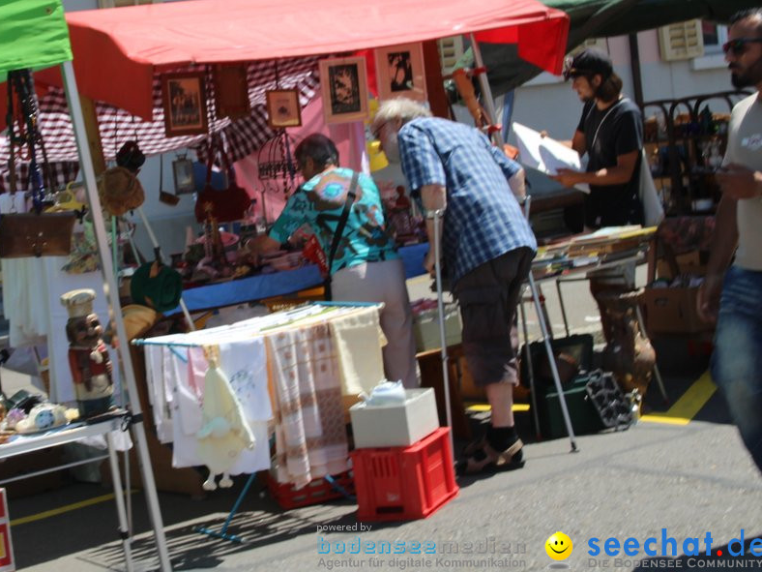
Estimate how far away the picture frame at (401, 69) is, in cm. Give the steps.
Endpoints: (418, 43), (418, 100)
True span ≈ 32.1 cm
Span in pixels = 100 − 43 = 57 px
Focal length ≈ 1180 px
Depth = focal length × true span ÷ span in pixels = 1180 × 32.1 ÷ 57 = 664.5 cm
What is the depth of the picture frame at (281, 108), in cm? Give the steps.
Endpoints: (283, 88), (283, 128)
True span ≈ 23.1 cm
Span in pixels = 128 − 88 = 40 px
Depth = focal length × true span ÷ span in pixels = 1180 × 23.1 ÷ 40 = 681.5 cm
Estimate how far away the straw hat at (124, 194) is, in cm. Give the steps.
Endpoints: (119, 166), (119, 217)
True span ≈ 24.3 cm
Span in pixels = 217 − 166 = 51 px
Depth = focal length × true span ÷ span in pixels = 1180 × 24.3 ÷ 51 = 562.2 cm
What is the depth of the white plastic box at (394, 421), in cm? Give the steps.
Endpoints: (351, 427), (438, 413)
True span ≈ 37.3 cm
Span in pixels = √((438 − 351)² + (427 − 413)²) = 88 px
Depth = focal length × true span ÷ span in pixels = 1180 × 37.3 ÷ 88 = 500.2 cm
